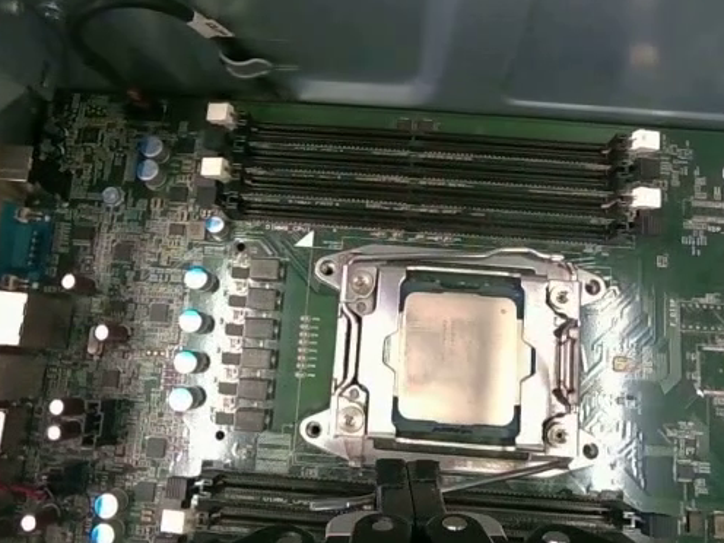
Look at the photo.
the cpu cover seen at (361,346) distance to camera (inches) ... 7.8
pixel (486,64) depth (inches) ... 7.3
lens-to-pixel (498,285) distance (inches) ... 8.0
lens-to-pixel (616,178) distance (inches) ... 7.9
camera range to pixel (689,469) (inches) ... 7.6
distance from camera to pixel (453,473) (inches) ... 7.6
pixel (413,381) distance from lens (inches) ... 7.6
